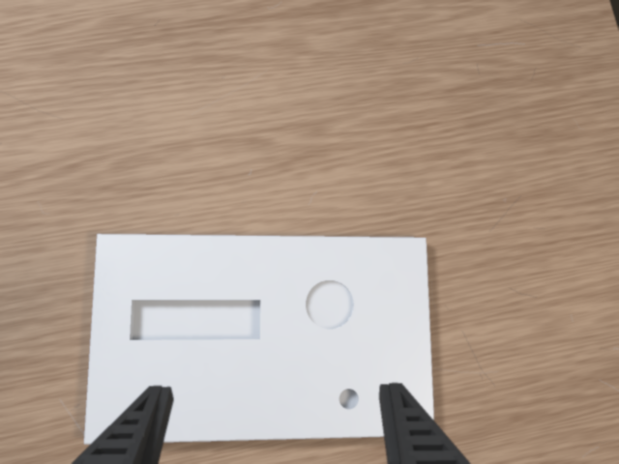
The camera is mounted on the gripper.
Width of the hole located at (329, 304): 0.027 meters
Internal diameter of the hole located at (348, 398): 0.011 meters
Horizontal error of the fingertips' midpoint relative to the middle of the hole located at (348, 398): 0.050 meters
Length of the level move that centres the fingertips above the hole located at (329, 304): 0.046 meters
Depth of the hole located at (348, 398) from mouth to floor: 0.008 meters
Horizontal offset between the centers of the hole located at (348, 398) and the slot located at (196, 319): 0.092 meters
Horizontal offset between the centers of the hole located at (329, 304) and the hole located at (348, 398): 0.051 meters
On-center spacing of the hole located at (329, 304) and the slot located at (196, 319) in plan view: 0.073 meters
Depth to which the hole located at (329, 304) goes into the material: 0.003 meters
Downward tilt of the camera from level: 78°
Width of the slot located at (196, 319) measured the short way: 0.021 meters
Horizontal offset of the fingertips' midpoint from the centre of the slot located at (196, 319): 0.042 meters
